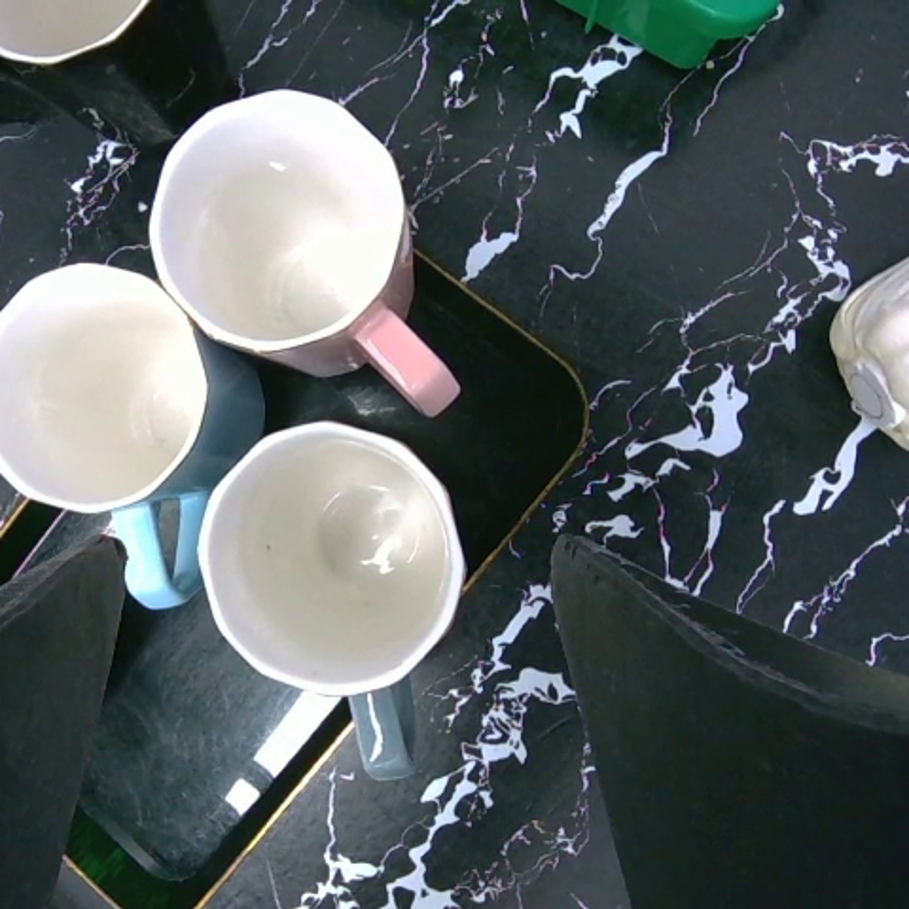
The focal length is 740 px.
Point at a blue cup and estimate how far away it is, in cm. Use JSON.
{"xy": [110, 408], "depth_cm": 27.8}
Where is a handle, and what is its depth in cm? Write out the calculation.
Pixel: (392, 349)
Endpoints: (366, 320), (449, 404)
Apparent size = sqrt((449 - 366)**2 + (404 - 320)**2) = 118 px
Actual size ~ 3.9 cm
Distance = focal length * actual size / apparent size = 740 * 3.9 / 118 = 24.5 cm
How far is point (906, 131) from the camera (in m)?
0.315
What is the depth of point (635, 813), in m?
0.107
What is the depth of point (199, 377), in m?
0.238
